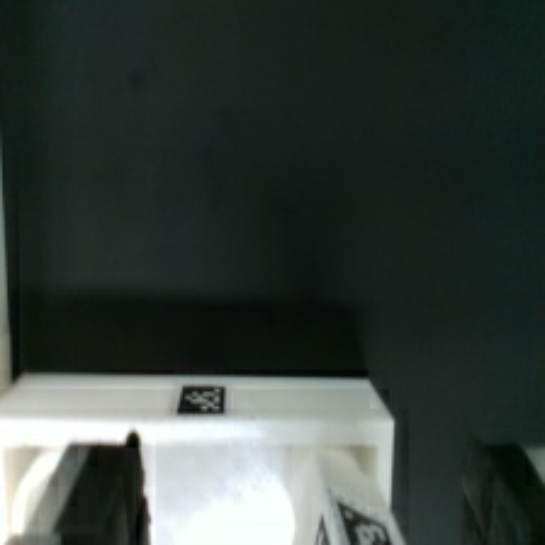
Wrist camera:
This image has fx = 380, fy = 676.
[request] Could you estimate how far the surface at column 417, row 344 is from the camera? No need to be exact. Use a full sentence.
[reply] The surface at column 417, row 344 sits 198 millimeters from the camera.
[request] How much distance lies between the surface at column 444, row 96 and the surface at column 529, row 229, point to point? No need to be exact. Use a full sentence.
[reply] The estimated distance from the surface at column 529, row 229 to the surface at column 444, row 96 is 62 millimeters.
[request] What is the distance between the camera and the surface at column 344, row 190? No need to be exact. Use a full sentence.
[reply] The camera sees the surface at column 344, row 190 at a depth of 186 millimeters.
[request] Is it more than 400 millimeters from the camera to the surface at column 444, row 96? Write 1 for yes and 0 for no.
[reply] 0
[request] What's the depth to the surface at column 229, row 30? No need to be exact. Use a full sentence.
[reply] The scene depth at the surface at column 229, row 30 is 174 millimeters.
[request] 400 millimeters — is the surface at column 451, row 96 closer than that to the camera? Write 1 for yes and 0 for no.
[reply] 1
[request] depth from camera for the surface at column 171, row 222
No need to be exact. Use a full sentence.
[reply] The photo places the surface at column 171, row 222 at a depth of 178 millimeters.
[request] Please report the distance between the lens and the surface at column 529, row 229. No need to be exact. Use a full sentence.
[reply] The surface at column 529, row 229 appears at a camera distance of 199 millimeters.
